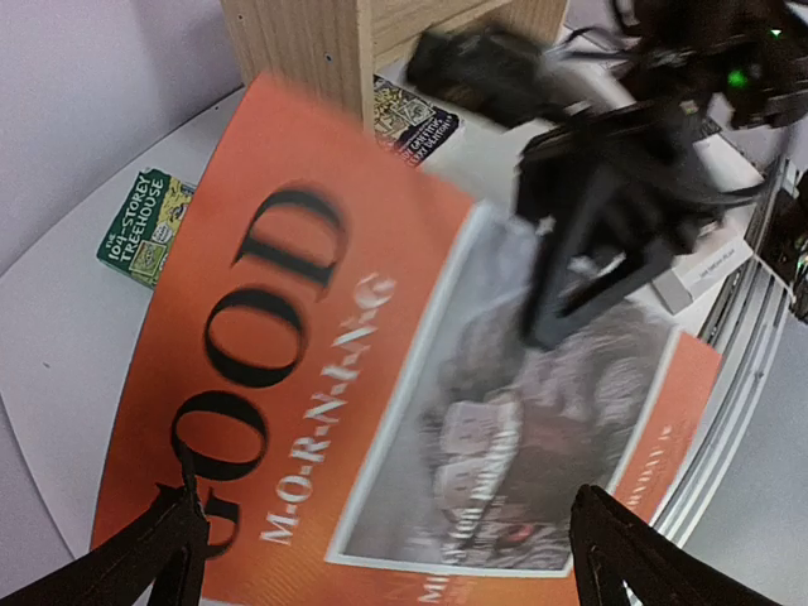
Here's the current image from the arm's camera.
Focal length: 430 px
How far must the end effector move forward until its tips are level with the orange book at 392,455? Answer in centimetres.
Still 6.2 cm.
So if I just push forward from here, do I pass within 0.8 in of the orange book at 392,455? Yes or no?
no
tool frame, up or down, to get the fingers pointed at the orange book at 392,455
The gripper should go down.
